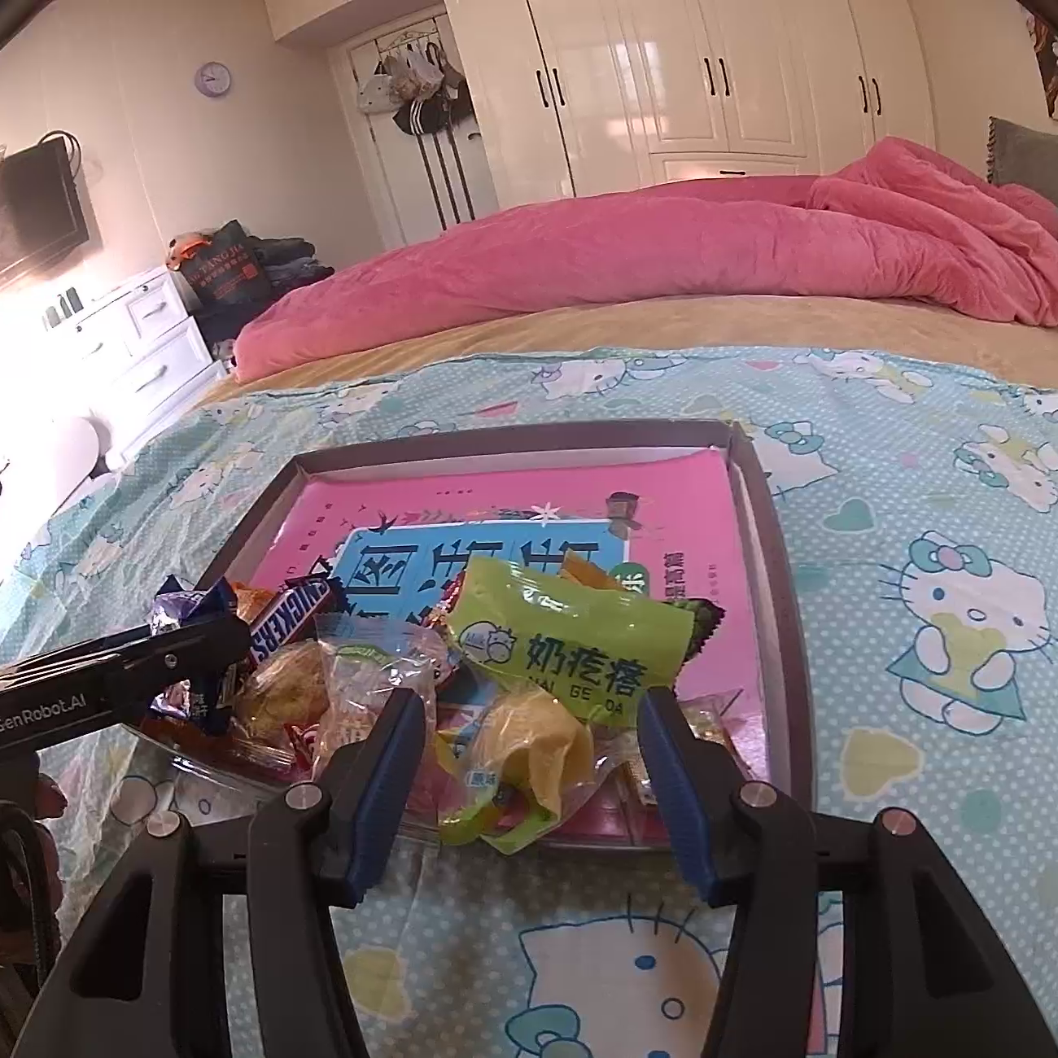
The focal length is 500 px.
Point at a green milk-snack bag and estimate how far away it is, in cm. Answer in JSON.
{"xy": [592, 644], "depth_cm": 14.8}
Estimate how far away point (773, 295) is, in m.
0.51
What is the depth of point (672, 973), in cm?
11.4
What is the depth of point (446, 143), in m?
2.23
